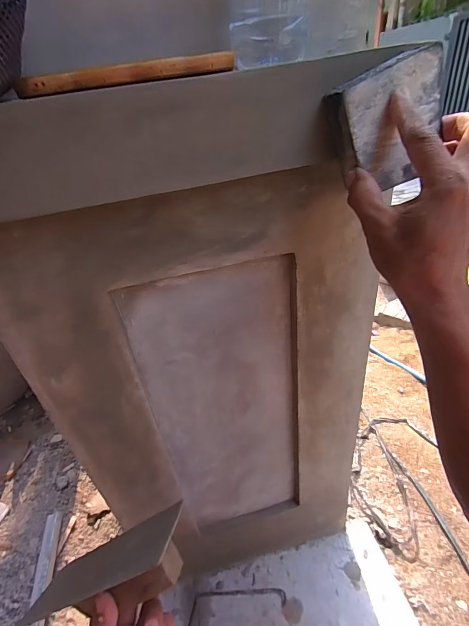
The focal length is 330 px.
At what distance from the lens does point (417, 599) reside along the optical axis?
629mm

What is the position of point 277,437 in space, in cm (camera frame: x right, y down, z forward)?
(6.9, 20.3, 54.4)

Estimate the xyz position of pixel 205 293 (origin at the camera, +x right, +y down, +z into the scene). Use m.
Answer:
(-0.033, -0.022, 0.376)

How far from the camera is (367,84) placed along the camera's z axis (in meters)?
0.236

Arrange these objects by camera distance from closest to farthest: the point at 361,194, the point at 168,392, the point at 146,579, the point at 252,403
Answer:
1. the point at 361,194
2. the point at 146,579
3. the point at 168,392
4. the point at 252,403

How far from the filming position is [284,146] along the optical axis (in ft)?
0.899

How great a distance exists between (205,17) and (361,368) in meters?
0.438

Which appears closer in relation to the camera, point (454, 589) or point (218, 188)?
point (218, 188)

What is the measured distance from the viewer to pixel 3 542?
0.710 metres

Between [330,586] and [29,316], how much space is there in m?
0.729

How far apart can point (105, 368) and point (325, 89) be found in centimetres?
34.1

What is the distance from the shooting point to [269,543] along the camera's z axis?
27.45 inches

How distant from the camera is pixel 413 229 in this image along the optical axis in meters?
0.229

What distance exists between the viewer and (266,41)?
0.904ft

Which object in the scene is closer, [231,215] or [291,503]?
[231,215]

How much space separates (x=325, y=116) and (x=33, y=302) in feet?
1.007

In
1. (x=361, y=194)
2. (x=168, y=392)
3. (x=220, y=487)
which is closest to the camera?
(x=361, y=194)

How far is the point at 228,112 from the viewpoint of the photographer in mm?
248

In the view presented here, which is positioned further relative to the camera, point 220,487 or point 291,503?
point 291,503

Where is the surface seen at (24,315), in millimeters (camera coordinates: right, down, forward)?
(-202, 2, 323)

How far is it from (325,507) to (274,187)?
2.134ft

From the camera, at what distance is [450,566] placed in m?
0.660

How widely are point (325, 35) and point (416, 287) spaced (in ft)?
0.825
